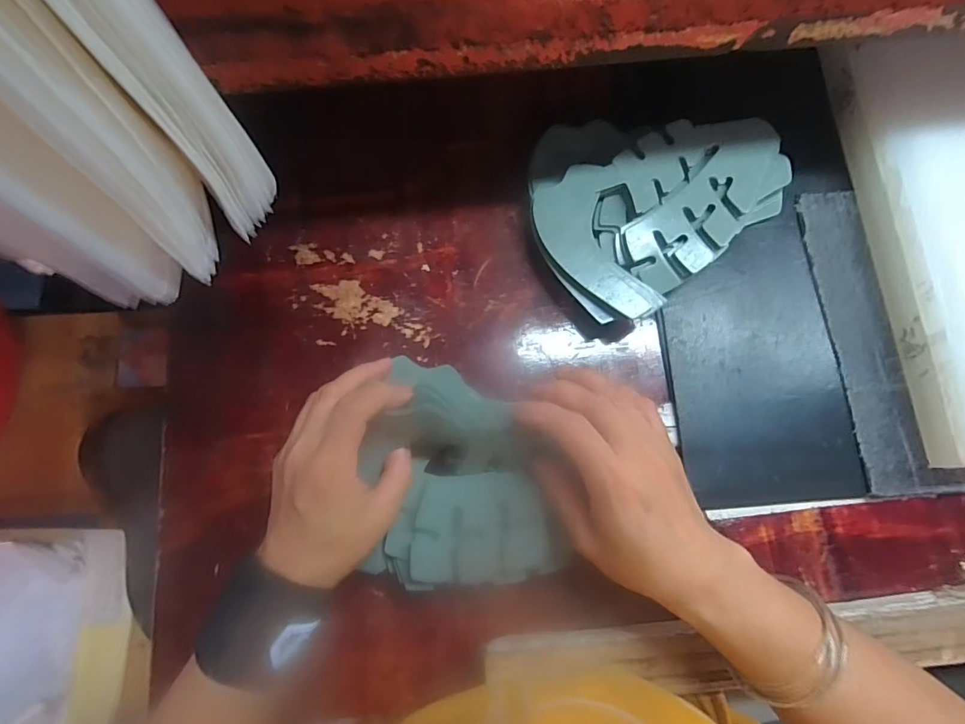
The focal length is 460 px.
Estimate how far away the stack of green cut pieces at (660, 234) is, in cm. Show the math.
Opposite edges: (529, 180), (792, 180)
Physical size ≈ 20.5 cm
Apparent size = 792 - 529 = 263 px
Depth = focal length · physical size / apparent size = 460 · 20.5 / 263 = 35.9 cm
